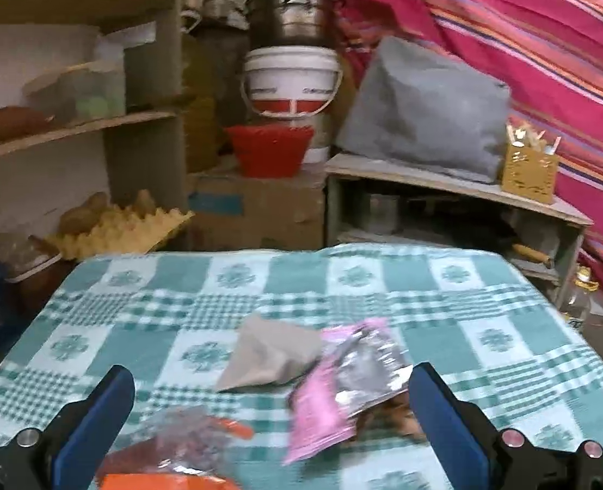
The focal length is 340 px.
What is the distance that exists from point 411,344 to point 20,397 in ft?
1.316

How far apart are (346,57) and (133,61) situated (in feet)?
2.430

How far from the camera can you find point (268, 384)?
0.900 ft

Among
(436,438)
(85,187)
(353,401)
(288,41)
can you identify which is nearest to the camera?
(436,438)

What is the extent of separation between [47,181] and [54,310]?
0.470 meters

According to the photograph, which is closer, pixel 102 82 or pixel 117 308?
pixel 117 308

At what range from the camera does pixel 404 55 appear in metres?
0.807

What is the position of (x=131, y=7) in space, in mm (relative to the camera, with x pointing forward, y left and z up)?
(575, 380, 582)

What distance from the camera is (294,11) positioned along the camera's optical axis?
2.688ft

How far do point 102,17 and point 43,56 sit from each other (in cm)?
18.0

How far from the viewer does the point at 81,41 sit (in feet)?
1.991

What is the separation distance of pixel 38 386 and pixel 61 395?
0.033 meters

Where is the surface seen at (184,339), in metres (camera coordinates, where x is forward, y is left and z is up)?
(0.322, 0.120, -0.096)

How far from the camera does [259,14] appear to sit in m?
0.850

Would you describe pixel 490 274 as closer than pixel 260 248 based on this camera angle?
Yes

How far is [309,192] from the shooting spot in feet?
2.437

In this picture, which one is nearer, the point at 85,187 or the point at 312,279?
the point at 312,279

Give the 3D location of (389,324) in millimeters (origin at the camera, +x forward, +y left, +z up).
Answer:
(360, -100, -87)

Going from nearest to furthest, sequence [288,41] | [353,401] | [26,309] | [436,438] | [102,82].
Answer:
[436,438]
[353,401]
[26,309]
[102,82]
[288,41]

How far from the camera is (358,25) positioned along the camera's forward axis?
102.2 centimetres

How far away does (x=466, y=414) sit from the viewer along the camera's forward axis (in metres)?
0.076

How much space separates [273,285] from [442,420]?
1.154 ft

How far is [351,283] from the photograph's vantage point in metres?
0.439
